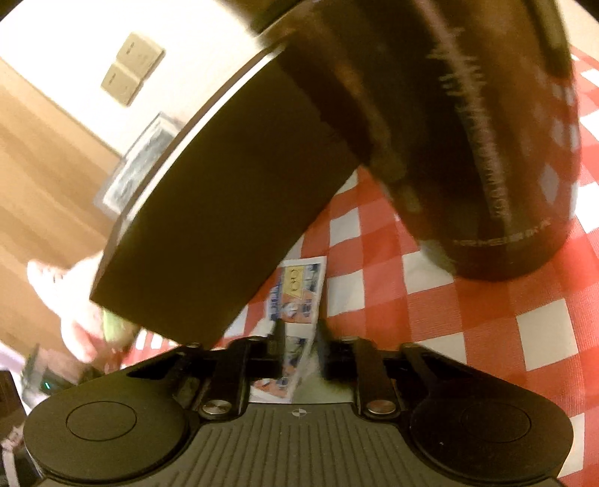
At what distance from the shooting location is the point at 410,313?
0.144 metres

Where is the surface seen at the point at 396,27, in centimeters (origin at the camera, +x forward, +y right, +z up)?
(4.4, 2.1, 5.1)

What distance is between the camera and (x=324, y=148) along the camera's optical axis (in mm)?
215

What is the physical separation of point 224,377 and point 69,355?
0.420 m

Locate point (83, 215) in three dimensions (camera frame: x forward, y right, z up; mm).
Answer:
(458, -453, 88)

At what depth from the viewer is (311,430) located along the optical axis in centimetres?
5.0

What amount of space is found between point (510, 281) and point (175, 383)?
0.493ft

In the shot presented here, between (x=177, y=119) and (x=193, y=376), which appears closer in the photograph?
(x=193, y=376)

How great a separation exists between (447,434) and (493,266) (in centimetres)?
9.5

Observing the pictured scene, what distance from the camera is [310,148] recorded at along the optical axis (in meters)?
0.209

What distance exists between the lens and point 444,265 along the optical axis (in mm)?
135

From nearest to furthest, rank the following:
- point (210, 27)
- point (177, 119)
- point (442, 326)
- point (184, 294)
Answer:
point (442, 326), point (184, 294), point (210, 27), point (177, 119)

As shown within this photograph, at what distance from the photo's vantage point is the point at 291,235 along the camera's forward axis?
23.4cm

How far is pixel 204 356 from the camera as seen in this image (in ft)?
0.283

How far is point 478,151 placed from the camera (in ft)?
0.214

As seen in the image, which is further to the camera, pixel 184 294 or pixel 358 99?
pixel 184 294

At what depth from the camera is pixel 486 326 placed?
0.111 metres

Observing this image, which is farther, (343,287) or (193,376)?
(343,287)

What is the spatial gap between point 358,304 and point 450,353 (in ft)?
0.218

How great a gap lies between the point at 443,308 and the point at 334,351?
0.242ft

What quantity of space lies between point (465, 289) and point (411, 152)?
8.8cm

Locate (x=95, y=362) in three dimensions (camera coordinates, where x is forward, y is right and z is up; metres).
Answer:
(0.344, -0.331, -0.169)

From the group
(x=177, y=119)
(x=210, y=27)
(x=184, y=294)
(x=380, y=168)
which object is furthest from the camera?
(x=177, y=119)
